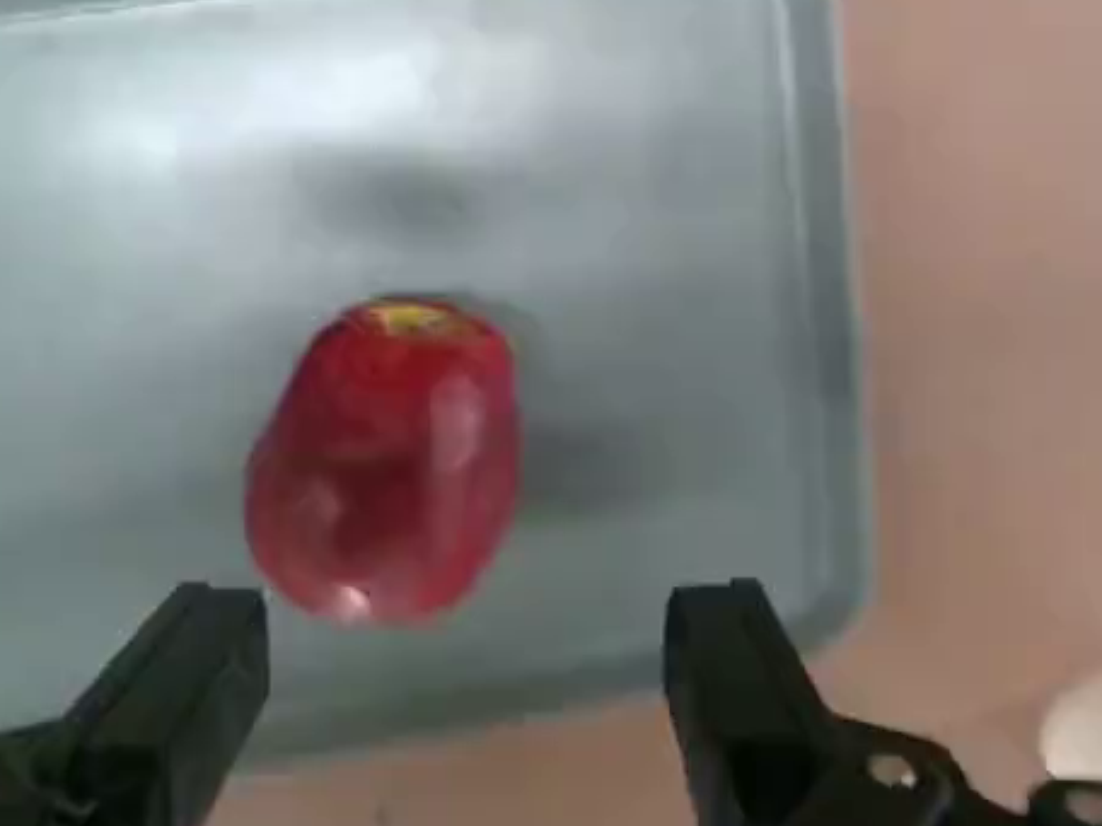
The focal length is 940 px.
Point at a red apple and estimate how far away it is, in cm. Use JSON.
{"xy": [387, 457], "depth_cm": 23.8}
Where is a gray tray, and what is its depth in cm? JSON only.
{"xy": [764, 201], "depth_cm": 29.8}
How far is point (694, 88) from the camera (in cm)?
28.8
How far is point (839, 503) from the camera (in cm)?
32.1
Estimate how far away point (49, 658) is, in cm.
29.7
